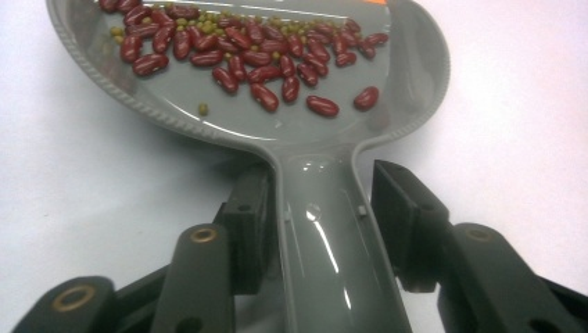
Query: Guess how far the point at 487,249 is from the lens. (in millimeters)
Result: Approx. 63 millimetres.
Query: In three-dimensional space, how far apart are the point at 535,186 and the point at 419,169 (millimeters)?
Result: Approx. 69 millimetres.
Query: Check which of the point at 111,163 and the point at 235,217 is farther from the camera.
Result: The point at 111,163.
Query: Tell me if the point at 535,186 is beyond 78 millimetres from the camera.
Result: Yep.
